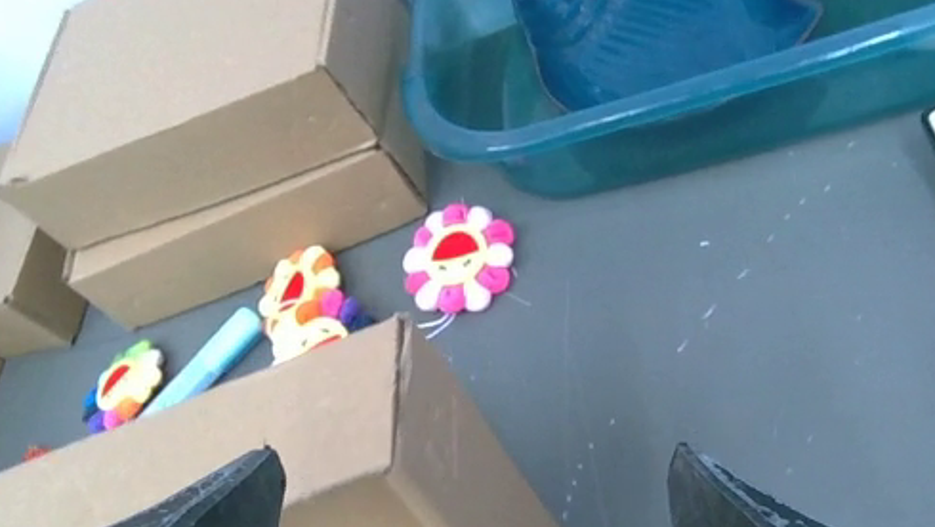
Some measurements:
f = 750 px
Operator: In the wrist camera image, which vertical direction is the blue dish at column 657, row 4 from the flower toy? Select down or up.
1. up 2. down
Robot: 1.
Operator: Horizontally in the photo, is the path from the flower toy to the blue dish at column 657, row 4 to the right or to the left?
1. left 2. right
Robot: 2.
